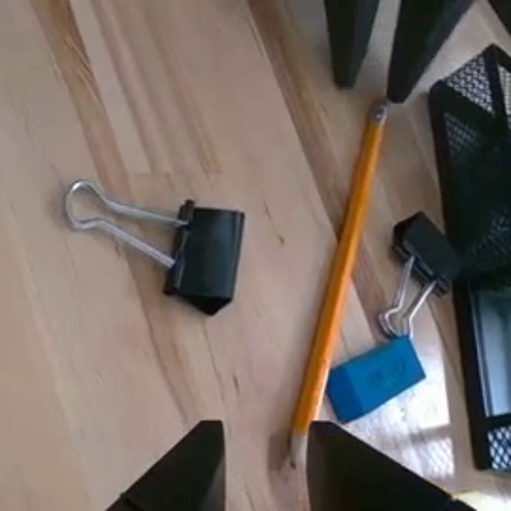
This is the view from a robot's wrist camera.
how far between the small blue eraser at column 366, row 381 and the black binder clip at column 202, row 261
A: 5.1 centimeters B: 7.6 centimeters
B
Tell me which of the black binder clip at column 202, row 261 and the small blue eraser at column 366, row 381 is more distant from the lens.
A: the black binder clip B: the small blue eraser
B
how wide would u say the small blue eraser at column 366, row 381 is
A: 1.9 centimeters B: 5.0 centimeters C: 3.1 centimeters
A
